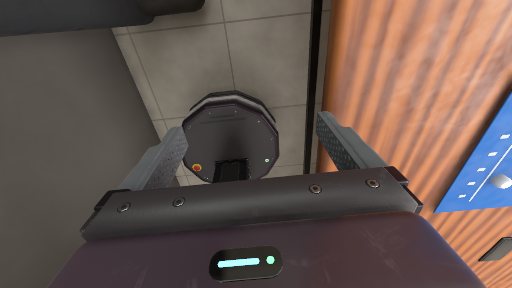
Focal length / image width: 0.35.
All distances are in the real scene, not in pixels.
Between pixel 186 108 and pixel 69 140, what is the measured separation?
0.56 metres

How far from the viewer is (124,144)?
0.90 m

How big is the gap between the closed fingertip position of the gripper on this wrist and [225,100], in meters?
0.79

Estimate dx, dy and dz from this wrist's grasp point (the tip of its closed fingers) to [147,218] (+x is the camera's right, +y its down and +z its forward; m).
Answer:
(-0.033, 0.038, -0.097)

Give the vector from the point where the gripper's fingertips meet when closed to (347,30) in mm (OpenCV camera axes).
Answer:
(138, -154, 120)

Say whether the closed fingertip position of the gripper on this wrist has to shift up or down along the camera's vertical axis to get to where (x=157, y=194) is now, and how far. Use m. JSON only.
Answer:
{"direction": "down", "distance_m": 0.032}

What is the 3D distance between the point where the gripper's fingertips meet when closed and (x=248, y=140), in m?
0.79

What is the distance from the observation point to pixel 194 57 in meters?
0.97

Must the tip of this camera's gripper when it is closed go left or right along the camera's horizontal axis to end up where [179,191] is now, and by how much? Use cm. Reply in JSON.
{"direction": "left", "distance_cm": 2.5}

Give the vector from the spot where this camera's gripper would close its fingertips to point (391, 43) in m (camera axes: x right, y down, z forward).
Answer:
(0.211, -0.141, 0.131)

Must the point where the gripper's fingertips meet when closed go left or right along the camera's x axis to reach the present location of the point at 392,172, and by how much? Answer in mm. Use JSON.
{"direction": "right", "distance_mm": 68}

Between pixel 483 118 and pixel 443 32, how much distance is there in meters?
0.21

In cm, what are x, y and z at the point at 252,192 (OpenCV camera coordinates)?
(-0.1, 1.8, 7.2)

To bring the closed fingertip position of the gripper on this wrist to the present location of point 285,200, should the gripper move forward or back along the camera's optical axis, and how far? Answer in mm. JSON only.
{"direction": "back", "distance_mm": 96}

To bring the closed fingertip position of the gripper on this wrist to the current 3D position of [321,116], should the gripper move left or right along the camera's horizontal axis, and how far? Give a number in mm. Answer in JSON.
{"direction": "right", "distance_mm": 55}

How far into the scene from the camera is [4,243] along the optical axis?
1.515ft

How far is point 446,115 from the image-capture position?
366mm

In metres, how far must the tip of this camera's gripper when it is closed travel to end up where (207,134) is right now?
0.79

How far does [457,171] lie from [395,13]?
406 millimetres

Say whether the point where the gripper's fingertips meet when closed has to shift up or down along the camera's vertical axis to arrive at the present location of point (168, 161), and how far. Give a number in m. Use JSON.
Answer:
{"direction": "down", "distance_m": 0.024}
